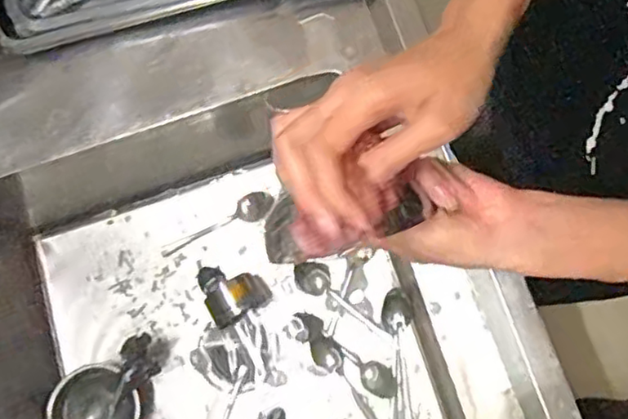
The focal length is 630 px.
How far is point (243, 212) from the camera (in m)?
0.907
